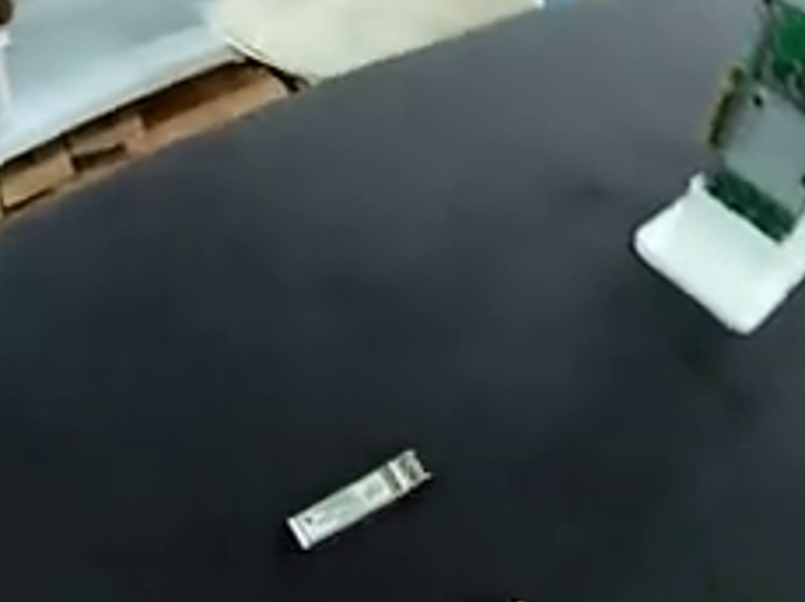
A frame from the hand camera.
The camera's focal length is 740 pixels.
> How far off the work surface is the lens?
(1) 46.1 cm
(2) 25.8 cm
2
